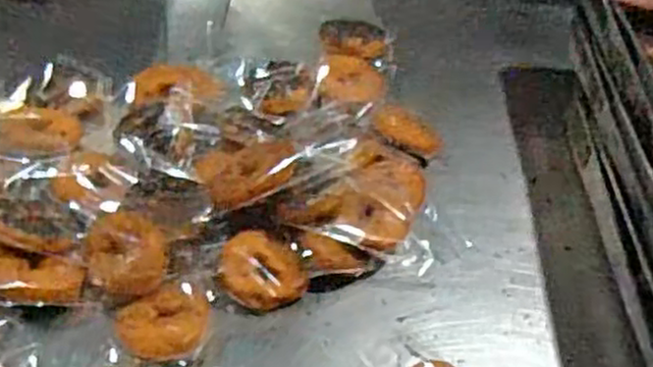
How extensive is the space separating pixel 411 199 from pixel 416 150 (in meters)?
0.085

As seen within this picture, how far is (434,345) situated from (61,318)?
0.404m

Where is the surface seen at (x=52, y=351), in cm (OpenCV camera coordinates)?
(-28.1, 17.4, 75.1)

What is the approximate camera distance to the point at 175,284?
0.795 metres

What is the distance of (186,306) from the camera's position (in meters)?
0.791

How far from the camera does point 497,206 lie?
0.952m

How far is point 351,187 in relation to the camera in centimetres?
85.3

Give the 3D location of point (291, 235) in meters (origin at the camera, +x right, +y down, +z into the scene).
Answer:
(-0.039, 0.060, 0.824)

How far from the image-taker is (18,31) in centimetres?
125.9

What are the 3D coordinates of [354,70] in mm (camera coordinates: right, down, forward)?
(41, -161, 1071)

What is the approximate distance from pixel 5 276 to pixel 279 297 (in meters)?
0.288

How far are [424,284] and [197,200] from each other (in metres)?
0.280

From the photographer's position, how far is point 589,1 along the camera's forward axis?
0.982 metres

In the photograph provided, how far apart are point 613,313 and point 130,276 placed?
22.13 inches

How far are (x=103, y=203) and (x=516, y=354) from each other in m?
0.516

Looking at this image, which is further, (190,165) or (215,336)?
(190,165)

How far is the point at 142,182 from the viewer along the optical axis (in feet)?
2.832

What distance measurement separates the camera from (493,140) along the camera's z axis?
105.6cm

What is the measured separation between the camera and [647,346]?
778 millimetres
